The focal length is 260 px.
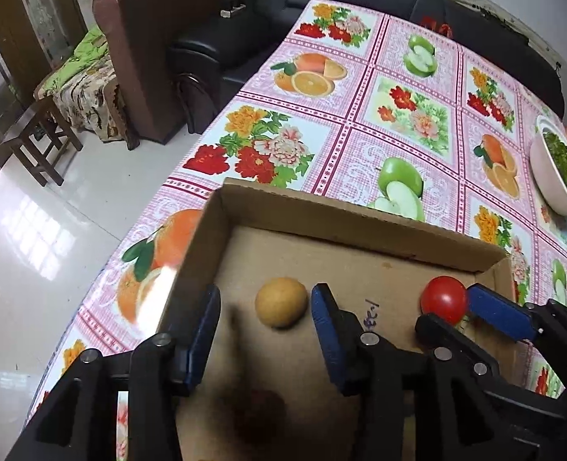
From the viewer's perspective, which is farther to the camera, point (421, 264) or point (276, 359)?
point (421, 264)

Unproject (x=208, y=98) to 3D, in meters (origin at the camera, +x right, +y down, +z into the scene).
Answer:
(-0.335, -0.603, 1.019)

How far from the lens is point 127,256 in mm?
153

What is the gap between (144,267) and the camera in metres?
0.148

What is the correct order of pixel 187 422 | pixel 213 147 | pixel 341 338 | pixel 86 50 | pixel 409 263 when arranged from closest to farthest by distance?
pixel 341 338, pixel 187 422, pixel 409 263, pixel 213 147, pixel 86 50

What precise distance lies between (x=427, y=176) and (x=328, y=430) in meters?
0.203

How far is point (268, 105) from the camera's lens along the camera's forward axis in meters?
0.223

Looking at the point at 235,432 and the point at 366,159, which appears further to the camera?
the point at 366,159

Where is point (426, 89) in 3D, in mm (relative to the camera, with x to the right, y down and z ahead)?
(178, -169, 241)

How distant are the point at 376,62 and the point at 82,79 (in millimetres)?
1718

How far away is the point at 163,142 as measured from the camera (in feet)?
4.010

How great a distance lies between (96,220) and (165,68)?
0.814 metres

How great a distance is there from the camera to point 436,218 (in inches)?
7.03

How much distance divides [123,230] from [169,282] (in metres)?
1.087

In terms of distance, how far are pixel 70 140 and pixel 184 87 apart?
95.1 centimetres

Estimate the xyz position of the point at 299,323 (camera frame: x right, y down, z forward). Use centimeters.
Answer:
(1.0, 5.2, 13.6)

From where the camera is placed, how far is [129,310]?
133mm

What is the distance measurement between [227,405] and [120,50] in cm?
119.8

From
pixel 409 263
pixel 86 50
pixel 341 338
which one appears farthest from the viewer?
pixel 86 50

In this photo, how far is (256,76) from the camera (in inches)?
9.50

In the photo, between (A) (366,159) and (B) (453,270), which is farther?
(A) (366,159)

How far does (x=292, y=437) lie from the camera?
0.105m

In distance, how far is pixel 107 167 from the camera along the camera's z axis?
1175mm
